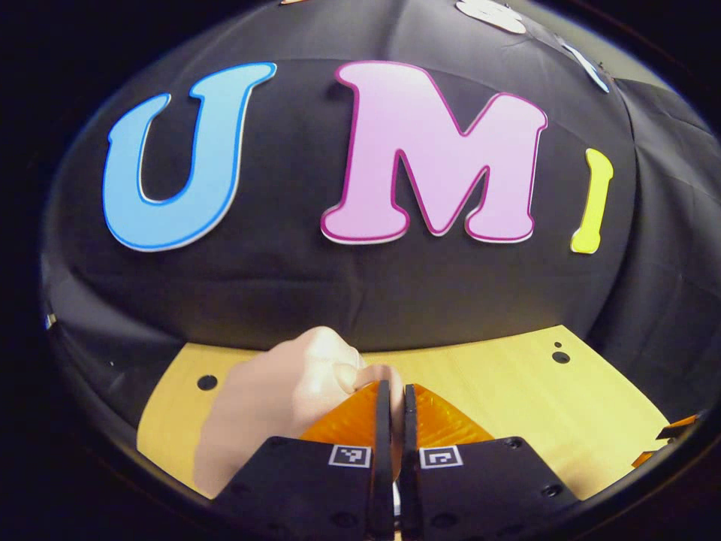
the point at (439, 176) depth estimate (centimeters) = 29
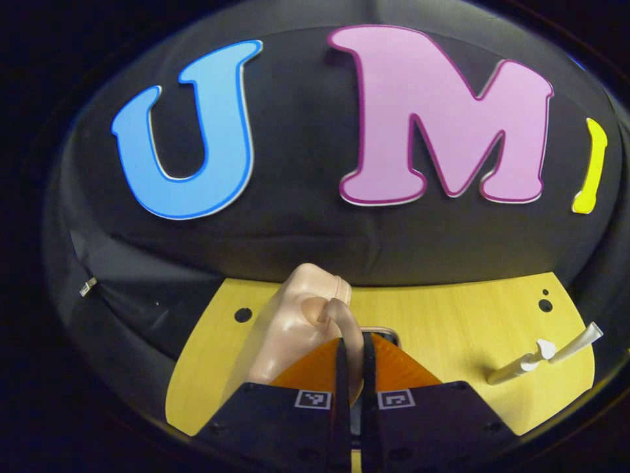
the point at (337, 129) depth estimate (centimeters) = 22
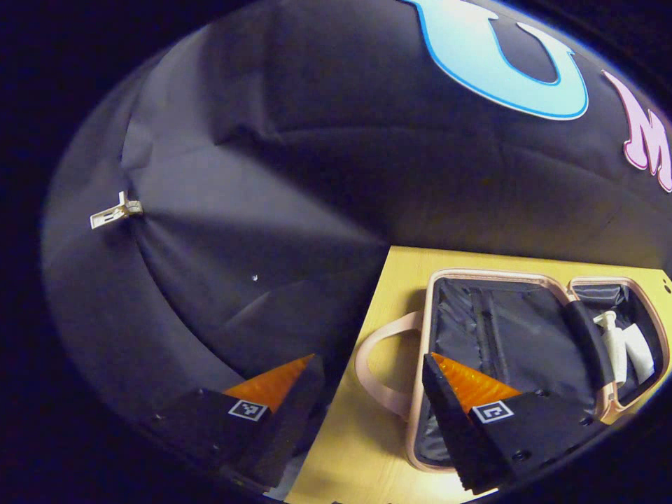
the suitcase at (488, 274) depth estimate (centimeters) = 29
